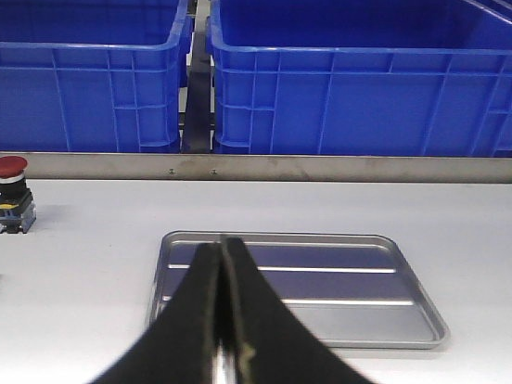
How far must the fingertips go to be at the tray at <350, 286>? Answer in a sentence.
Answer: The Euclidean distance from the gripper fingertips to the tray at <350, 286> is 33.3 cm.
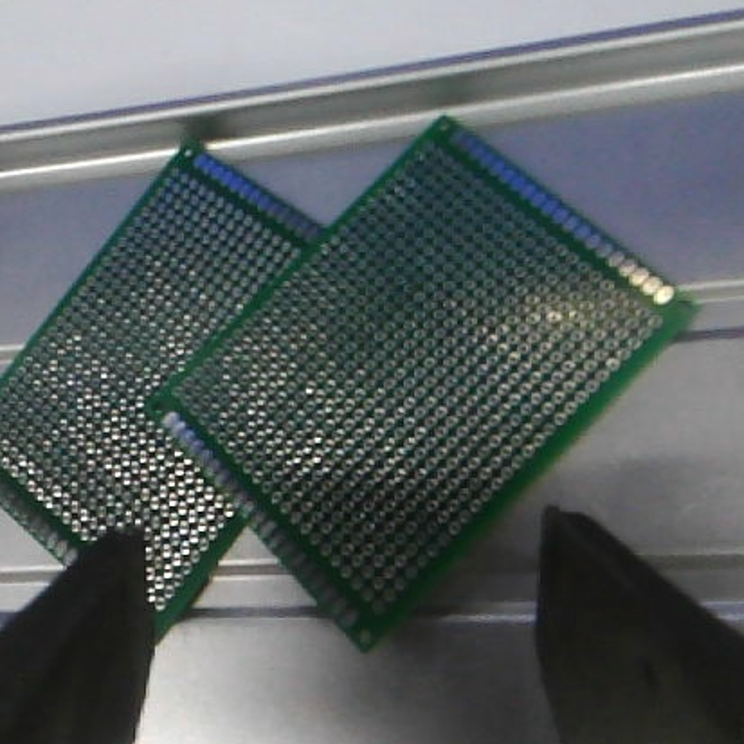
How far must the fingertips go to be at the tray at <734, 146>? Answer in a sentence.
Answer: The Euclidean distance from the gripper fingertips to the tray at <734, 146> is 10.4 cm.
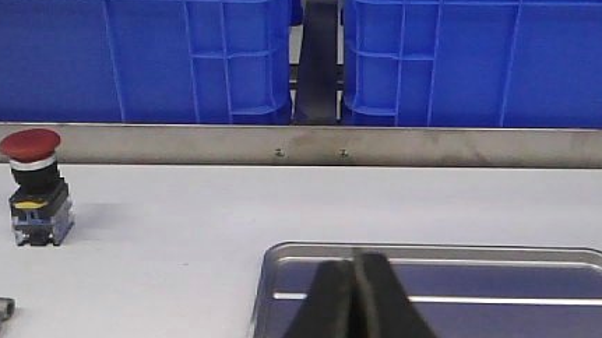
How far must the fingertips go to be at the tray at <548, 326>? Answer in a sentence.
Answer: The Euclidean distance from the gripper fingertips to the tray at <548, 326> is 33.2 cm.
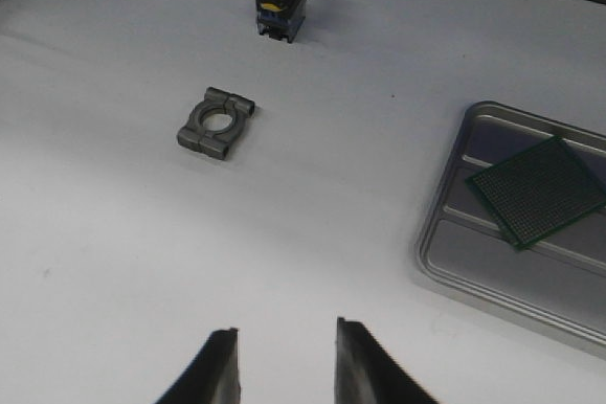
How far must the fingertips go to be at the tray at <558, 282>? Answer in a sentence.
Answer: The Euclidean distance from the gripper fingertips to the tray at <558, 282> is 26.9 cm.
